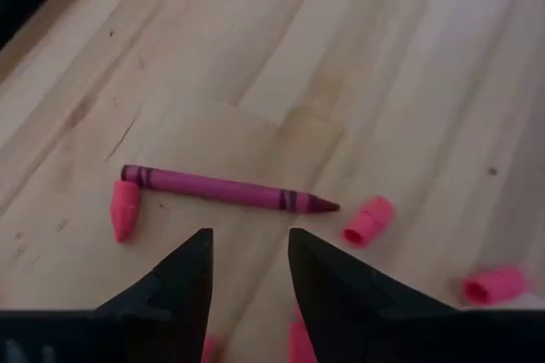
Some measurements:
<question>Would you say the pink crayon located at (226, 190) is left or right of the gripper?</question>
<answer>left</answer>
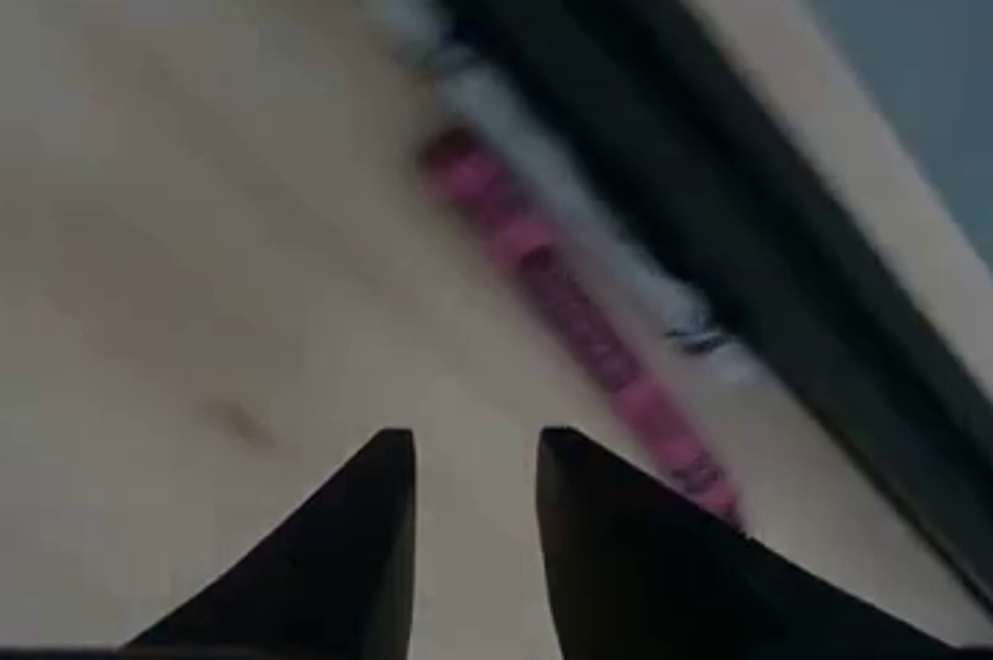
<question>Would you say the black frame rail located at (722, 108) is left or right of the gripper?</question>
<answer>right</answer>
